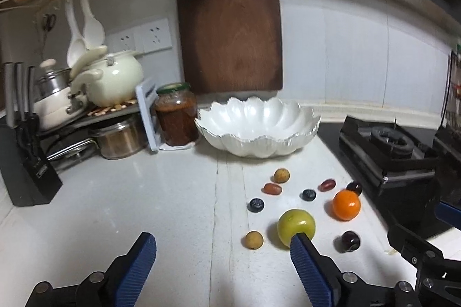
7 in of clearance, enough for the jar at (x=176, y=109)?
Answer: yes
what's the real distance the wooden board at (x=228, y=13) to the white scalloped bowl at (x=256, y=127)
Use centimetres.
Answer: I get 32.3 cm.
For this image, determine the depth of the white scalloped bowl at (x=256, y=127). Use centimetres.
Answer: The white scalloped bowl at (x=256, y=127) sits about 54.5 cm away.
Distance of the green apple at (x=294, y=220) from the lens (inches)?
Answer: Maybe 9.1 in.
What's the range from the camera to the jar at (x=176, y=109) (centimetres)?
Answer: The depth is 44.4 cm.
